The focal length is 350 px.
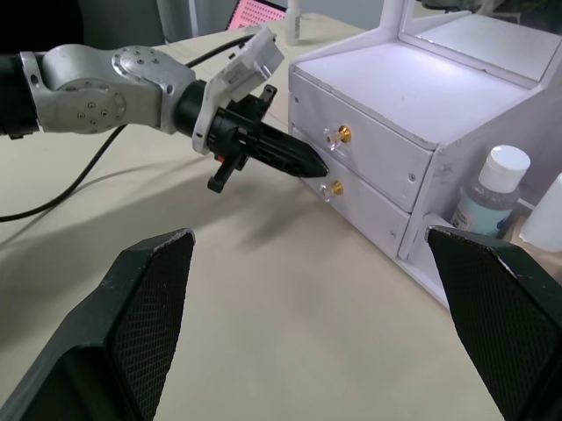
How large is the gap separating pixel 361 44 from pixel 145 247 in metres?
0.323

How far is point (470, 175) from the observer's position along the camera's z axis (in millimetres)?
248

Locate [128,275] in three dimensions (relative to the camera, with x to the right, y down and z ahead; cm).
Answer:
(-3.0, 1.4, 6.8)

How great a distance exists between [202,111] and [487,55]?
9.79 inches

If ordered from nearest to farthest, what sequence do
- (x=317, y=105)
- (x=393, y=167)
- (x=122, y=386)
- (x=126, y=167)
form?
1. (x=122, y=386)
2. (x=393, y=167)
3. (x=317, y=105)
4. (x=126, y=167)

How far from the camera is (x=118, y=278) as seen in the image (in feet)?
0.221

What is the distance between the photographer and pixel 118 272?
0.069 meters

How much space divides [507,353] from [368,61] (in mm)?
288

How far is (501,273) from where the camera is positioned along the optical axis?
0.229ft

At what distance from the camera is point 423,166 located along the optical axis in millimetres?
218

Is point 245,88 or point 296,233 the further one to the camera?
point 296,233

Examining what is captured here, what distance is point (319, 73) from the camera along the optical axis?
0.286m

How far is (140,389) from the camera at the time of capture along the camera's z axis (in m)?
0.066

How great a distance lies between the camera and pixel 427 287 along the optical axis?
10.38 inches

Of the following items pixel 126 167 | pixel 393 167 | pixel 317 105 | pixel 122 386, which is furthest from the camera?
pixel 126 167

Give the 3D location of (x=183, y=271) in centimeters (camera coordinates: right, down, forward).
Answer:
(-2.6, 1.7, 9.1)

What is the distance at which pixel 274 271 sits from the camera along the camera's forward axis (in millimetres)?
287

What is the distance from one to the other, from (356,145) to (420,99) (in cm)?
5.5

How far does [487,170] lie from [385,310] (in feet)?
0.399

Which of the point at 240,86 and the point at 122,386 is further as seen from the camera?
the point at 240,86

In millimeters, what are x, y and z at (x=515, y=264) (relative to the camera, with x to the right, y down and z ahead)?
(48, 12, 70)

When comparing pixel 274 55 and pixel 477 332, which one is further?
pixel 274 55
